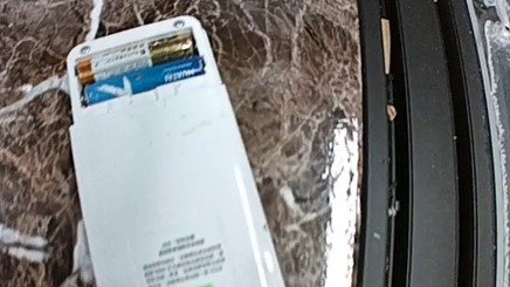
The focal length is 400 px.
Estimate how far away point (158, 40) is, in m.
0.137
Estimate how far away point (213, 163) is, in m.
0.123
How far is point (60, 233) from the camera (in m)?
0.135
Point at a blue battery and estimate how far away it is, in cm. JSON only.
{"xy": [142, 81], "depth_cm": 13.3}
